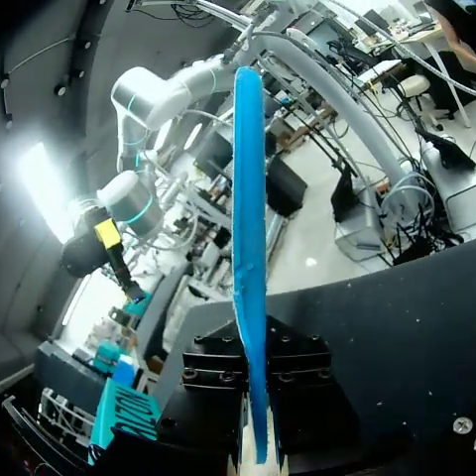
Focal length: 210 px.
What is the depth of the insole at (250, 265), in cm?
7.9
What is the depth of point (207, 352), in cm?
7.6
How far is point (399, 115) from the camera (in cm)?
151.7
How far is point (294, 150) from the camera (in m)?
3.813
